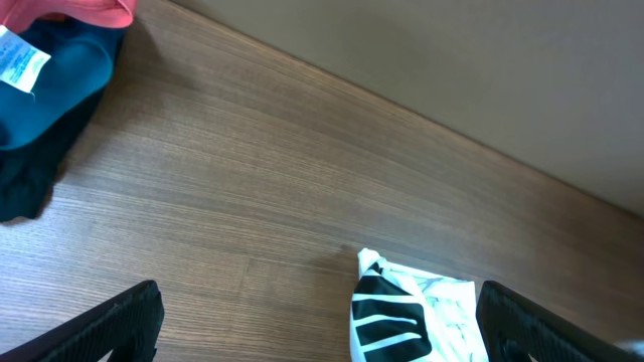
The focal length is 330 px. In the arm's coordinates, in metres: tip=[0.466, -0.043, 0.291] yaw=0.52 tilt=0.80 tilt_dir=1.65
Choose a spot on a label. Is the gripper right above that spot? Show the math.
Label: at (23, 59)
Where the gripper would land: (211, 271)
Offset right in the picture ≈ -0.158 m
Offset up in the picture ≈ 0.153 m
Picture right, in the arm's axes = (cos(yaw), sin(yaw)) = (cos(0.52), sin(0.52)) = (0.868, 0.497)
Picture up, in the arm's axes = (-sin(yaw), cos(yaw)) = (-0.497, 0.868)
Move = offset right * picture right + offset up * picture up = -0.158 * (0.868, 0.497) + 0.153 * (-0.497, 0.868) = (-0.213, 0.054) m
New position = tip + move = (0.466, -0.043) + (-0.213, 0.054) = (0.253, 0.011) m
Distance to move = sqrt((-0.213)^2 + 0.054^2) = 0.220 m
Lined up (within 0.02 m)? 0.220 >= 0.02, so no
